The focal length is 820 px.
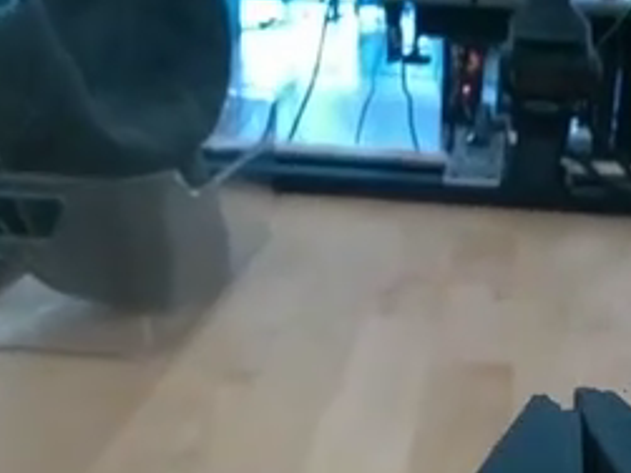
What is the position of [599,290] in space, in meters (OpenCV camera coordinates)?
(0.201, 0.038, 0.552)

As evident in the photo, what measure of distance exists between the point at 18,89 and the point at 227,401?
0.19 m

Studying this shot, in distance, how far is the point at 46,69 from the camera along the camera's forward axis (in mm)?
464

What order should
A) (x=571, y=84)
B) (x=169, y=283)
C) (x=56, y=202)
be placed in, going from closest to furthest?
(x=56, y=202) < (x=169, y=283) < (x=571, y=84)

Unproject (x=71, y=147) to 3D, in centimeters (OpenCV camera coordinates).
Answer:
(-12.4, -4.6, 46.6)

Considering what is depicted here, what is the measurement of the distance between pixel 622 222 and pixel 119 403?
17.53 inches

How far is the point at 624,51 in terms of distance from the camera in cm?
105.5

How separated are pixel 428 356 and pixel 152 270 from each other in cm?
16.5

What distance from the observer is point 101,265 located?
1.573 ft

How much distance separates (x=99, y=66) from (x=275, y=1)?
14.569 ft

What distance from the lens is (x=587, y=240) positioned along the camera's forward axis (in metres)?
0.64

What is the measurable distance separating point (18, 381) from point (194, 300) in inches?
4.45

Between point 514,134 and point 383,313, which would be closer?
point 383,313

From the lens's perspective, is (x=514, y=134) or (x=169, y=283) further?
(x=514, y=134)

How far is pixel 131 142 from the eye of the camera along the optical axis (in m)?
0.47

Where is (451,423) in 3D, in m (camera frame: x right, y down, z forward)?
(0.070, 0.096, 0.409)

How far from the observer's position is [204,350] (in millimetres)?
495

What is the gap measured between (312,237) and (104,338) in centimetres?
20.9

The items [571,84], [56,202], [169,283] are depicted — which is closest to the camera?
[56,202]

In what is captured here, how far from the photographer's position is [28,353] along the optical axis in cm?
49.9

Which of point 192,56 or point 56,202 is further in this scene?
point 192,56

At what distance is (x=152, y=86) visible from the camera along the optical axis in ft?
1.68

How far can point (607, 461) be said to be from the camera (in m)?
0.08
